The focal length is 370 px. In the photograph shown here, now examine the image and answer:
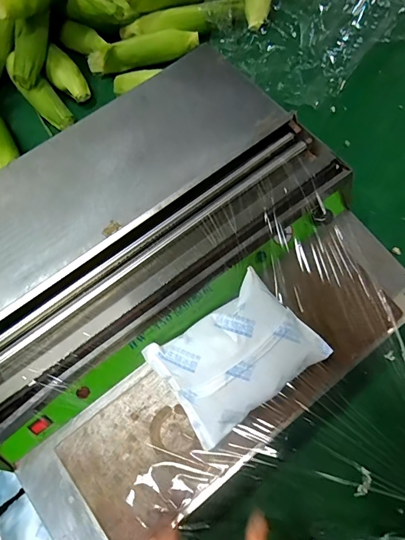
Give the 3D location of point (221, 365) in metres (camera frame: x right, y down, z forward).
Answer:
(0.018, 0.091, 0.349)

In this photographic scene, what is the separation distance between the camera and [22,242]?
16.21 inches

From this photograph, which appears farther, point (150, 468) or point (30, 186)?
point (30, 186)

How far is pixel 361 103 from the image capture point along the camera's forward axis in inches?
27.10

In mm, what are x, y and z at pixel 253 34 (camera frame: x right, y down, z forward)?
(99, -455, 714)

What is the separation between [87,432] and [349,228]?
38.3cm

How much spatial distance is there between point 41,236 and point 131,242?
10.0cm

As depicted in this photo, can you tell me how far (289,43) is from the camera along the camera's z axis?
708 millimetres

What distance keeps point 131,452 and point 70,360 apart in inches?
4.61

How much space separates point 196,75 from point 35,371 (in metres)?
0.413

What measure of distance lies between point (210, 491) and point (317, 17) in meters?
0.800

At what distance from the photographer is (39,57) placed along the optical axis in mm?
672

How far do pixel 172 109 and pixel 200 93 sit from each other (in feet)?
0.146

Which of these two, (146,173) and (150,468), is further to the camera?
(146,173)

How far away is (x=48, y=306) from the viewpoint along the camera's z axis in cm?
38.3

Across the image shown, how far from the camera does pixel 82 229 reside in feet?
1.343

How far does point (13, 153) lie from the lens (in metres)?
0.620

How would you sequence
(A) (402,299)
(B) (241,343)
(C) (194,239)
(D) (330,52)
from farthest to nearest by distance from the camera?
(D) (330,52), (A) (402,299), (C) (194,239), (B) (241,343)

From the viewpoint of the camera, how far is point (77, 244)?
0.404 m

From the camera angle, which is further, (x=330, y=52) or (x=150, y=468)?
(x=330, y=52)

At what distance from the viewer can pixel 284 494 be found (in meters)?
0.375

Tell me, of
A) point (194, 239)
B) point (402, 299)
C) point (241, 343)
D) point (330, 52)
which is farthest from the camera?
point (330, 52)

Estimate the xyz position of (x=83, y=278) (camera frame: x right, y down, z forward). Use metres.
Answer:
(-0.127, 0.009, 0.394)
